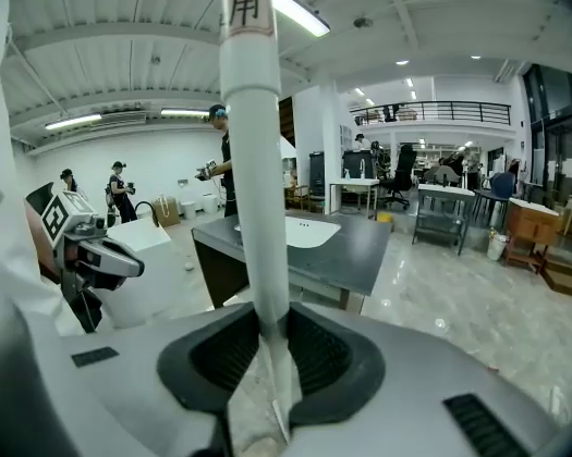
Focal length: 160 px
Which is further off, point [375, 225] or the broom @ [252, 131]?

Point [375, 225] is further.

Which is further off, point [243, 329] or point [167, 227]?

Point [167, 227] is further.

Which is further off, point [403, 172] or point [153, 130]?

Point [153, 130] is further.

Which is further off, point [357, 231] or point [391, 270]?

Point [391, 270] is further.

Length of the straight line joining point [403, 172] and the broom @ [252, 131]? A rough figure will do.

Around 125 inches, point to point.

